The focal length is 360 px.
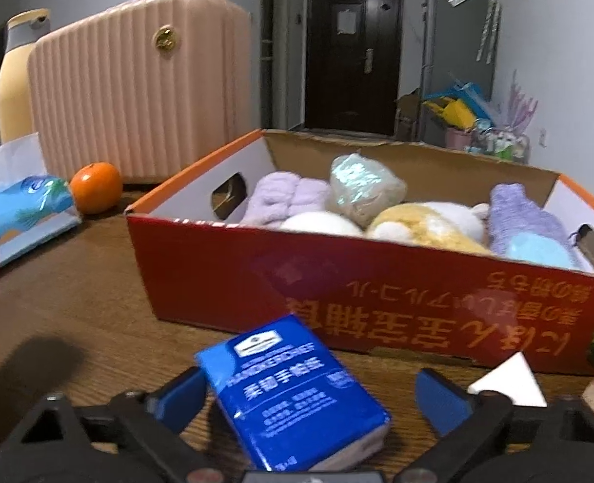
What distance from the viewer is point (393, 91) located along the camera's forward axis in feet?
13.678

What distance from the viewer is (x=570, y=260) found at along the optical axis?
19.7 cm

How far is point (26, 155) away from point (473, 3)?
9.661ft

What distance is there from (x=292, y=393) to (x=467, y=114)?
245.3cm

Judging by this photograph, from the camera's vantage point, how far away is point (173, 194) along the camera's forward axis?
215 mm

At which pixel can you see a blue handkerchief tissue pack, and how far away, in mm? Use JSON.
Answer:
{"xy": [296, 398], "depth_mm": 116}

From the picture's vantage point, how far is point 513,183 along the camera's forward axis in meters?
0.325

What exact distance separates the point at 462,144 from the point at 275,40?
7.888 ft

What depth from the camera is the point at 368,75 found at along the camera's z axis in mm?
4158

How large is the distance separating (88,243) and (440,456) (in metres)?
0.336

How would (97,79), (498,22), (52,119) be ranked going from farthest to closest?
1. (498,22)
2. (52,119)
3. (97,79)

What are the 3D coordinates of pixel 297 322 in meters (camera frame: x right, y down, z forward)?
(0.000, 0.037, 0.165)

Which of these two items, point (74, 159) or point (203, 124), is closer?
point (203, 124)

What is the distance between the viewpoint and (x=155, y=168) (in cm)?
39.6

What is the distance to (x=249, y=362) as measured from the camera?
132mm

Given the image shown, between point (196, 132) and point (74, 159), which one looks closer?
point (196, 132)

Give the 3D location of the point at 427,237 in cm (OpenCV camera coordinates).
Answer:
(7.0, -0.3, 18.9)

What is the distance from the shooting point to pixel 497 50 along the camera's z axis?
2.152m

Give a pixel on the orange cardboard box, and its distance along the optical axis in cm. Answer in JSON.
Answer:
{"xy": [410, 296], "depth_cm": 15.8}
